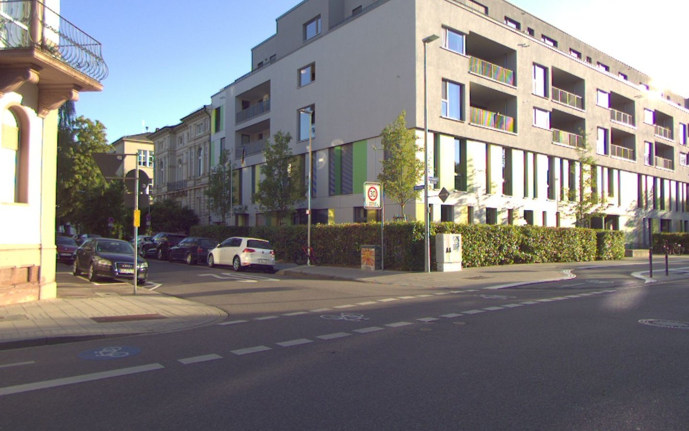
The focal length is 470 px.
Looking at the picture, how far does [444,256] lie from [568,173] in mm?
22267

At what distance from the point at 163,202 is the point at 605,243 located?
35.1 m

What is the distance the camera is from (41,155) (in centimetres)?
1014

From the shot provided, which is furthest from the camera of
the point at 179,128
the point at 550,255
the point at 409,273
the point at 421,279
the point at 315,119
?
the point at 179,128

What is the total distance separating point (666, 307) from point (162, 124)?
50713mm

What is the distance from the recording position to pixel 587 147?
3800cm

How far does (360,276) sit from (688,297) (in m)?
8.91

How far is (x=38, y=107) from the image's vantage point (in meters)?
9.93

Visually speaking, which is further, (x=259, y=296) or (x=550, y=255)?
(x=550, y=255)

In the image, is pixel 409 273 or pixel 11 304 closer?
pixel 11 304

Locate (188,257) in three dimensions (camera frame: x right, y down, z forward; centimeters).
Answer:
(-782, 204, 2291)

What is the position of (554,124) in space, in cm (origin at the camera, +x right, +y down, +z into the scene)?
(1645, -690, 3888)

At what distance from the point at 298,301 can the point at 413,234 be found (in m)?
9.23

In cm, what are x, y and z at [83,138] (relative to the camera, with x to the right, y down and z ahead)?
(-3630, -1025, 6250)

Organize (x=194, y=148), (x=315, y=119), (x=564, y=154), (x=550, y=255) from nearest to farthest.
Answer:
(x=550, y=255) < (x=315, y=119) < (x=564, y=154) < (x=194, y=148)

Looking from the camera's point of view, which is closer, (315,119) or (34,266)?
(34,266)

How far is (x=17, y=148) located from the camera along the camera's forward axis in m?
9.69

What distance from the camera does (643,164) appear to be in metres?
45.5

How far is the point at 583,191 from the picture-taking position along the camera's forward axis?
30.9 meters

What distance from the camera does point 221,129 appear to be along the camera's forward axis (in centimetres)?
4143

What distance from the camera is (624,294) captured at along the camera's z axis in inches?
450

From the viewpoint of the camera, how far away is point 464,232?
68.2 feet

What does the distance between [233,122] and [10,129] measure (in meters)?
30.6
